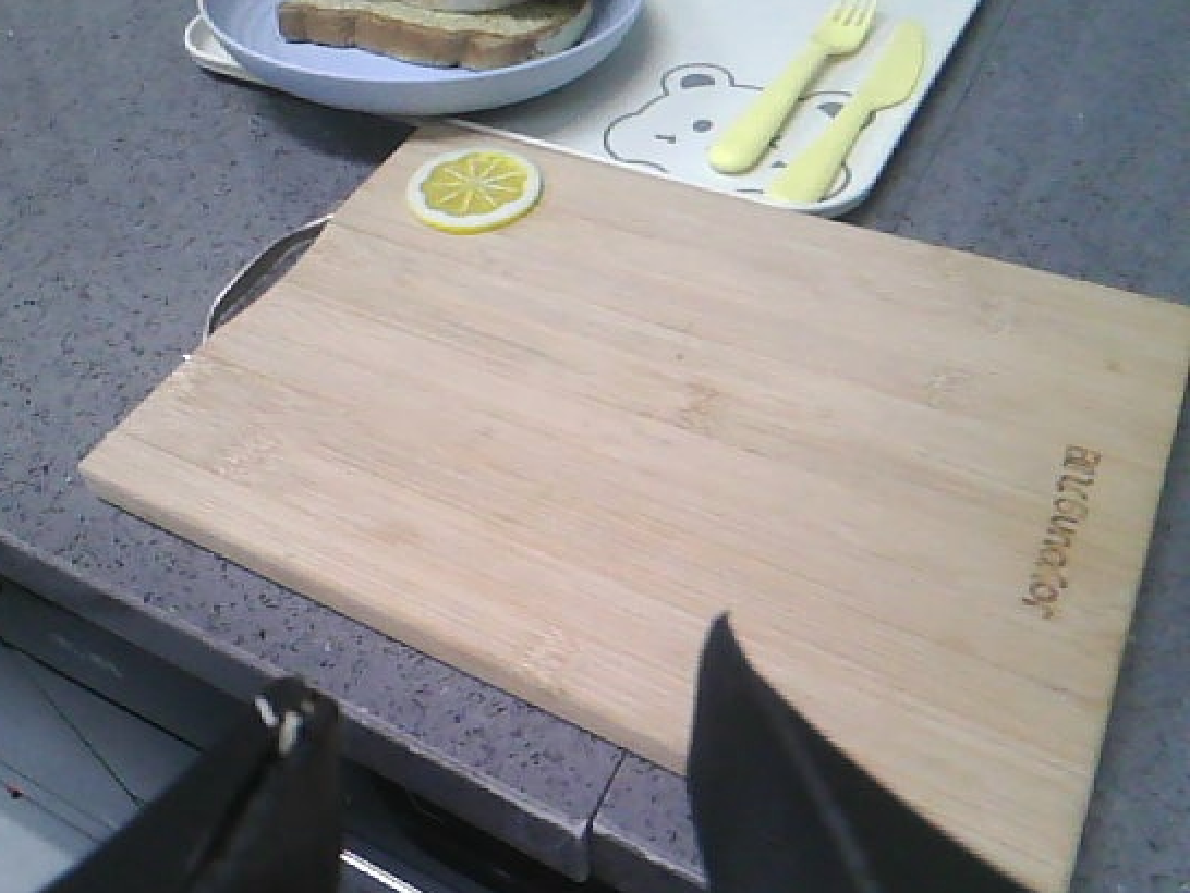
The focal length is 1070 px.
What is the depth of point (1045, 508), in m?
0.337
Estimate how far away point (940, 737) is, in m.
0.293
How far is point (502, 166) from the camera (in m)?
0.474
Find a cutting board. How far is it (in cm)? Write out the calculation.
Location: (668, 414)
Endpoints: (179, 369), (1131, 607)
Apparent size = √((1131 - 179)² + (607 - 369)²) = 981 px
Actual size ≈ 32.7 cm
Distance from the camera = focal length · actual size / apparent size = 1070 · 32.7 / 981 = 35.7 cm
